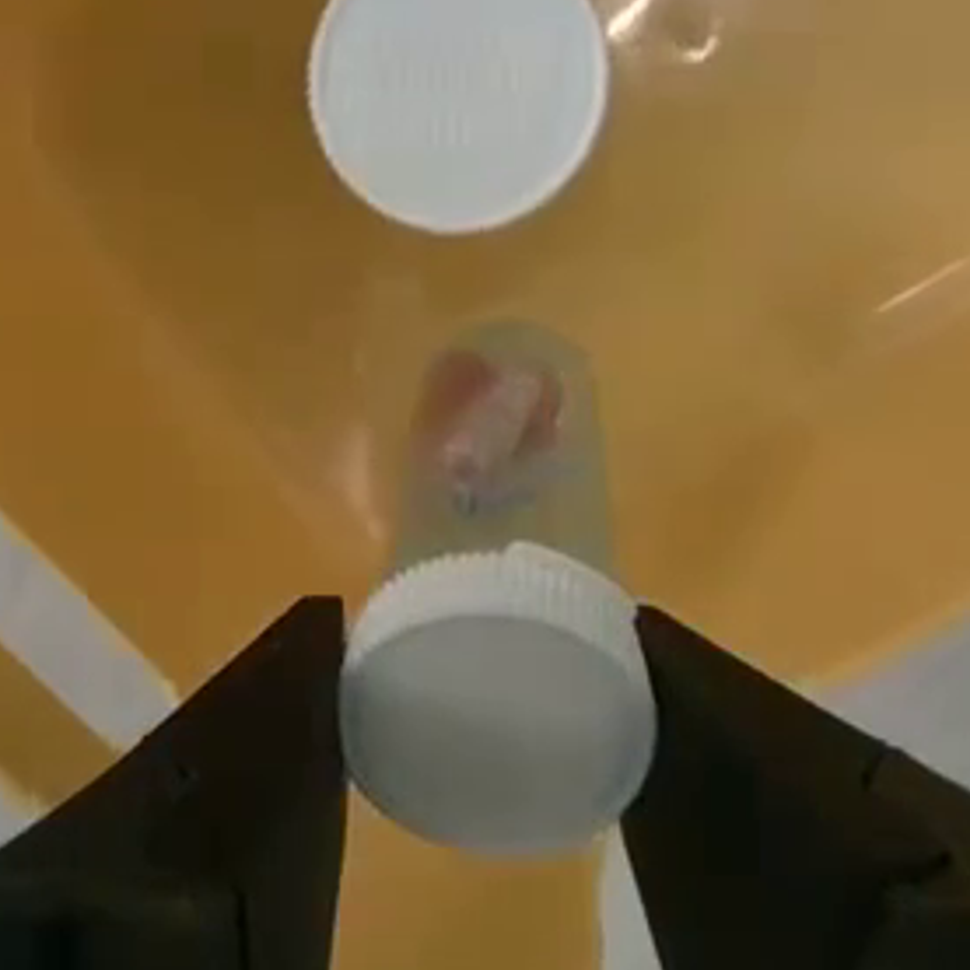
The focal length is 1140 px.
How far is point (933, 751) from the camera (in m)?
0.215
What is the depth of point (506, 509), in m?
0.110
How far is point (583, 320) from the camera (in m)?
0.176
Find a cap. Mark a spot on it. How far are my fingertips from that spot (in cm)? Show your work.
Where the fingertips would meet: pixel (483, 650), depth ≈ 11.0 cm
Cap: pixel (495, 702), depth ≈ 9.2 cm
Ahead = object depth − fingertip depth = 9.2 − 11.0 = -1.8 cm
Right of the fingertips ≈ -0.1 cm
Down from the fingertips ≈ 0.1 cm
Straight-line distance = √(ahead² + right² + down²) = √((-1.8)² + (-0.1)² + 0.1²) = 1.8 cm
